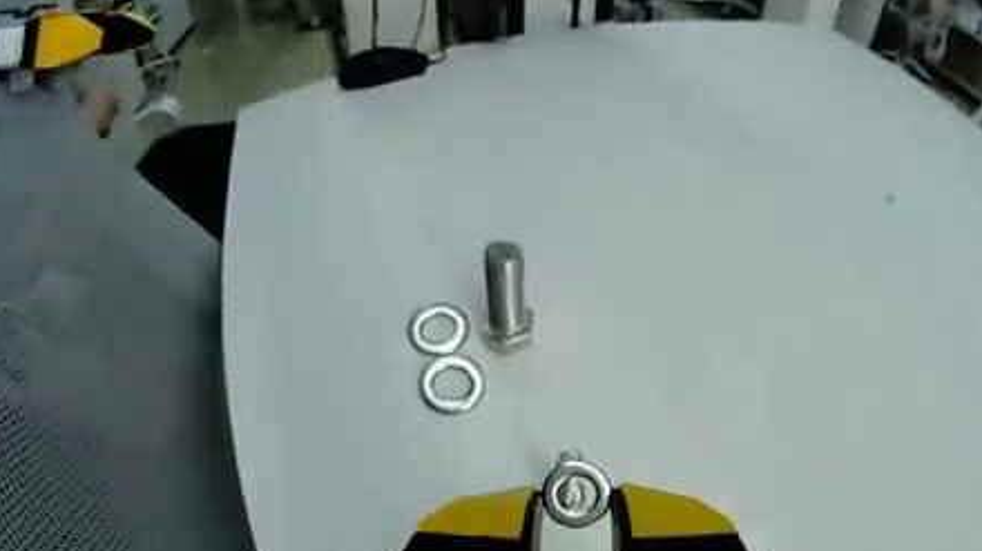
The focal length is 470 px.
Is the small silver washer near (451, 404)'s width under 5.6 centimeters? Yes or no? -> Yes
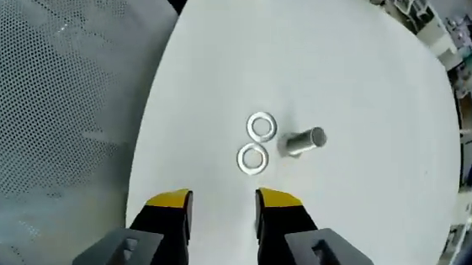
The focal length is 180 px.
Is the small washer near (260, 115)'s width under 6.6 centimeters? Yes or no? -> Yes
